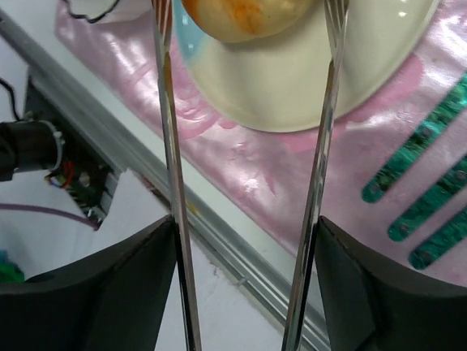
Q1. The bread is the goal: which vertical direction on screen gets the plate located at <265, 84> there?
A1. Up

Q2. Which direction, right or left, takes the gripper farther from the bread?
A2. Right

